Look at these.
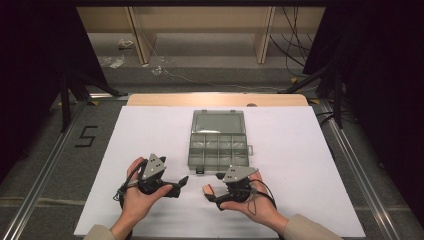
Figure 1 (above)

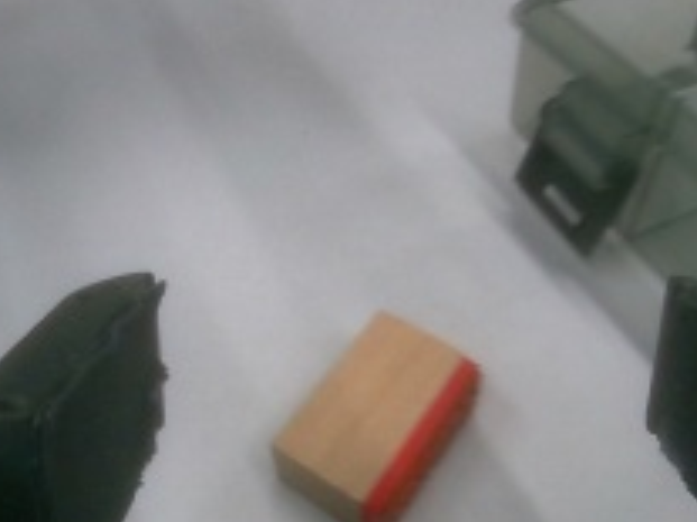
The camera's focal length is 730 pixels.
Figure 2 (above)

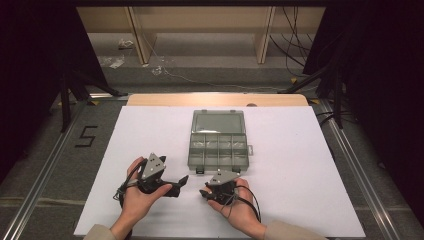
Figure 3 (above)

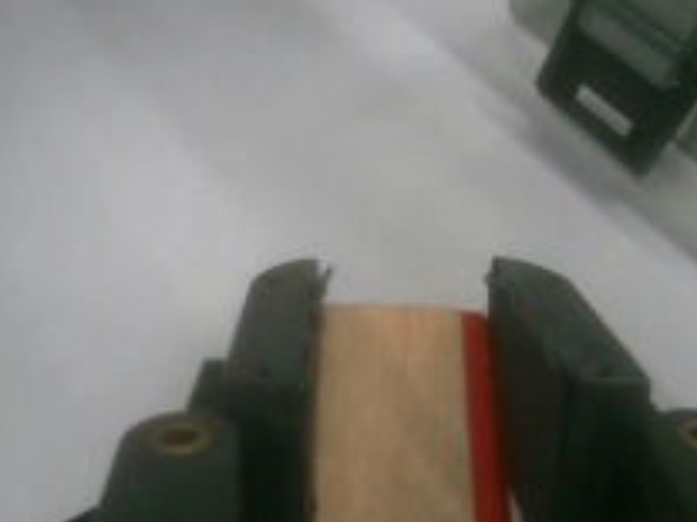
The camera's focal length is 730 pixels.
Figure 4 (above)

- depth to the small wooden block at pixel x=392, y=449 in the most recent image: 8.0 centimetres
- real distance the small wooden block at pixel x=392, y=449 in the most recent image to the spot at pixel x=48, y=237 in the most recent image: 8.4 centimetres
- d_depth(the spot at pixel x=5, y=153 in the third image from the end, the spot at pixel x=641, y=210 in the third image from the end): 4.9 centimetres
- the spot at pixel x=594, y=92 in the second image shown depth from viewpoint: 15.0 centimetres
